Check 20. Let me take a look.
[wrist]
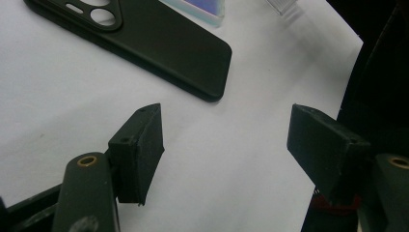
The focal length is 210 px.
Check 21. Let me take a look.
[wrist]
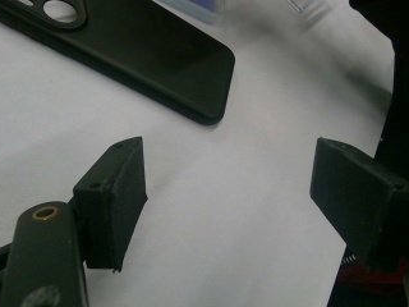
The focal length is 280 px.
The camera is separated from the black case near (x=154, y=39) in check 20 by 7.0 inches.
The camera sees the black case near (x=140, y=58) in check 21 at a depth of 6.8 inches.
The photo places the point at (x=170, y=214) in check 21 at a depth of 5.9 inches.
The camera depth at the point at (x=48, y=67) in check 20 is 5.4 inches.
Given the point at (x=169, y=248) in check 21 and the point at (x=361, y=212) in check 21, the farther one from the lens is the point at (x=169, y=248) in check 21.
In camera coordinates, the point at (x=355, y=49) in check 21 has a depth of 14.3 inches.
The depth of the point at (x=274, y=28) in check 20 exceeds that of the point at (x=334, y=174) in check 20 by 9.0 inches.
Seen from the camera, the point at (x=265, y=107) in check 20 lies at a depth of 8.9 inches.
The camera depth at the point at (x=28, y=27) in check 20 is 5.6 inches.
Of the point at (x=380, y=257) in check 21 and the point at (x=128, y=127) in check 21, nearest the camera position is the point at (x=380, y=257) in check 21.
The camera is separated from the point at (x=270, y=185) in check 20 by 7.3 inches.
